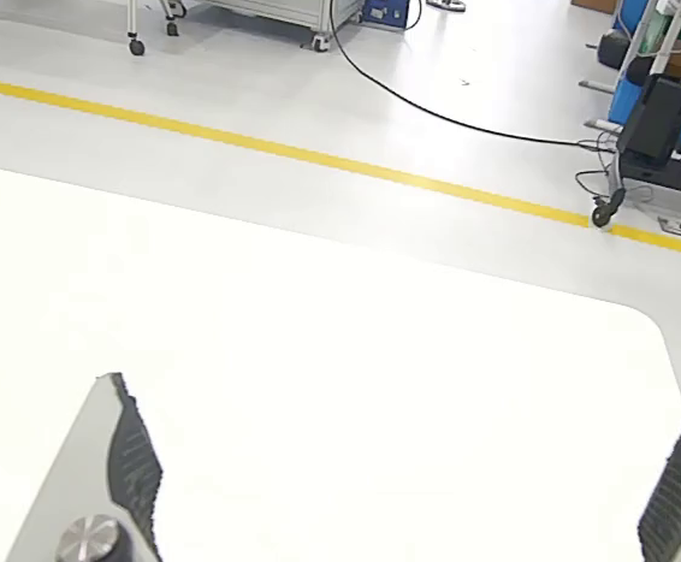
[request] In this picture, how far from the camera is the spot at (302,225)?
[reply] around 186.3 centimeters
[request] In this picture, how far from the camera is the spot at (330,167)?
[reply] around 219.8 centimeters
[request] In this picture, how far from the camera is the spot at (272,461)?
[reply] around 33.7 centimeters
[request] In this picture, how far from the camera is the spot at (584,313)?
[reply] around 48.1 centimeters
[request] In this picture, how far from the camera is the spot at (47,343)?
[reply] around 39.0 centimeters
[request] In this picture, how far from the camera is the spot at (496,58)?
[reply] around 348.3 centimeters
